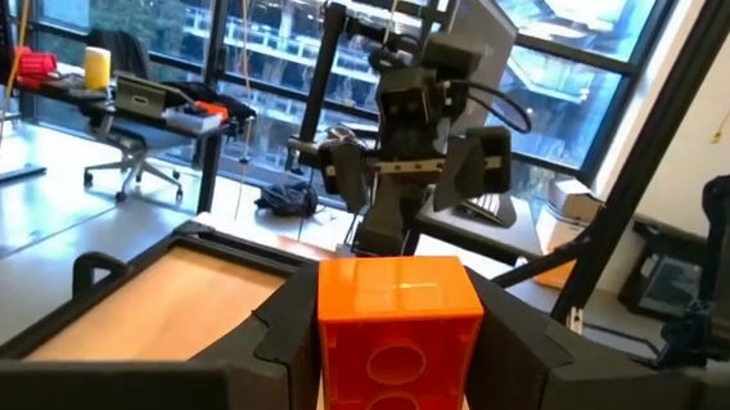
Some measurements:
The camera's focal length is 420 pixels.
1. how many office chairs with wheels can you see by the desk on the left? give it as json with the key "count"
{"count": 1}
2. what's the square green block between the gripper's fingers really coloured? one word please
orange
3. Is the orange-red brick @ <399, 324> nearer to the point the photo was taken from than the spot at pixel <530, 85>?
Yes
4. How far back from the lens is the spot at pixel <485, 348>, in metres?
About 0.08 meters
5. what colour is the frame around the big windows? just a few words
black or dark grey
